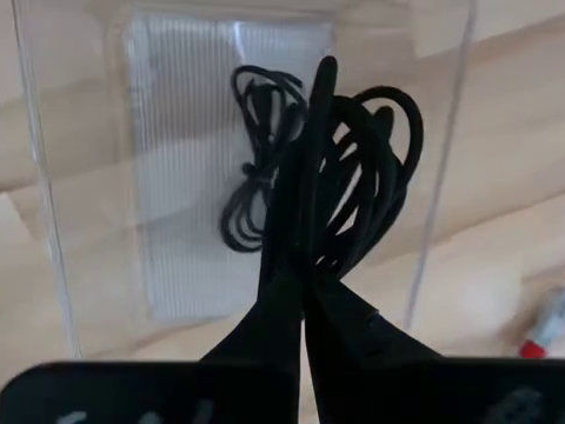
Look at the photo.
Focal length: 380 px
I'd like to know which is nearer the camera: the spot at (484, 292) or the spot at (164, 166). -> the spot at (164, 166)
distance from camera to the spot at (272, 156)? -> Looks like 23.7 centimeters.
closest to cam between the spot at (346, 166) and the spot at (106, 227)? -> Going with the spot at (346, 166).
